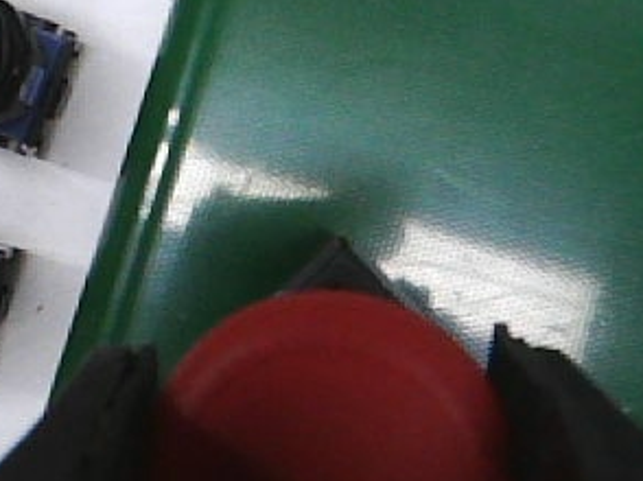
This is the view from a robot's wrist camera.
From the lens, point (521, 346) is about twelve centimetres away.
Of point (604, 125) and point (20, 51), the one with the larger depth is point (20, 51).
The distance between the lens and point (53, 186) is twenty-five centimetres.
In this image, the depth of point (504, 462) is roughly eleven centimetres.
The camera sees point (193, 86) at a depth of eighteen centimetres.
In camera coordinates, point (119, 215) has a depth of nineteen centimetres.
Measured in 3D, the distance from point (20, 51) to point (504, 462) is fifteen centimetres.
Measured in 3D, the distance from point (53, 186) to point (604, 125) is thirteen centimetres.
